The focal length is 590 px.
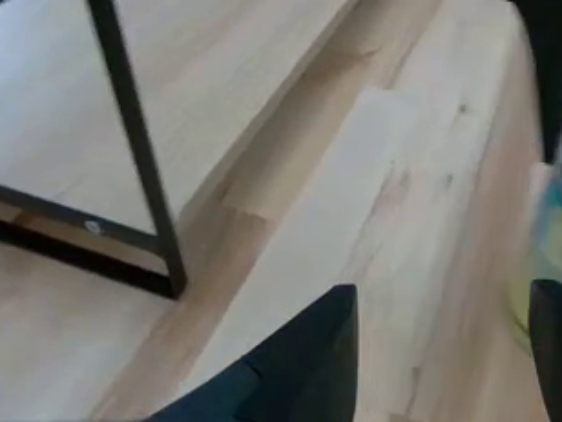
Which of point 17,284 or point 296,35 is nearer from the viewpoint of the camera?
point 17,284

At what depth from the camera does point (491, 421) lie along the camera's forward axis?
0.836ft

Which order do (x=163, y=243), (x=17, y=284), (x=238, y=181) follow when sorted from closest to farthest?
(x=163, y=243), (x=17, y=284), (x=238, y=181)

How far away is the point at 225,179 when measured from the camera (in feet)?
1.20

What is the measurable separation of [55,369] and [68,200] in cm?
7.6

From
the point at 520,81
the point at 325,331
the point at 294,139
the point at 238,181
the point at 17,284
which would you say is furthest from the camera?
the point at 520,81

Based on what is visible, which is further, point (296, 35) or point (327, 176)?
point (296, 35)

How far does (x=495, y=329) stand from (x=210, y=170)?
164 millimetres

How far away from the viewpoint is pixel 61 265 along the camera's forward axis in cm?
32.7

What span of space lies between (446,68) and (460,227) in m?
0.17

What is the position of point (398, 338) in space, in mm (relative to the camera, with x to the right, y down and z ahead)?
(58, 63, 286)

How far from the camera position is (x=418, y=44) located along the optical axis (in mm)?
468

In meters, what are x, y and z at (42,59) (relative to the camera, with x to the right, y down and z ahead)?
(-0.136, -0.089, 0.373)

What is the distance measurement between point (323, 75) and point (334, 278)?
7.28 inches

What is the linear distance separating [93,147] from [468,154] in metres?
0.22

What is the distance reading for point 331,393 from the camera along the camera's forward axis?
7.8 centimetres

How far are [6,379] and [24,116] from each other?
0.14 meters

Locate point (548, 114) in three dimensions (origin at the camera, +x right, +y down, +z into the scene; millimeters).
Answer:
(109, -40, 227)

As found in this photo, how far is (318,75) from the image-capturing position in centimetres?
43.8

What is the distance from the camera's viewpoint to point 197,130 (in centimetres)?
32.6

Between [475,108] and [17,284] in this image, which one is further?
[475,108]

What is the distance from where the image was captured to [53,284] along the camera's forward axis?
1.044 feet

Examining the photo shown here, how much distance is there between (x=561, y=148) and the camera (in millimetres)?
234
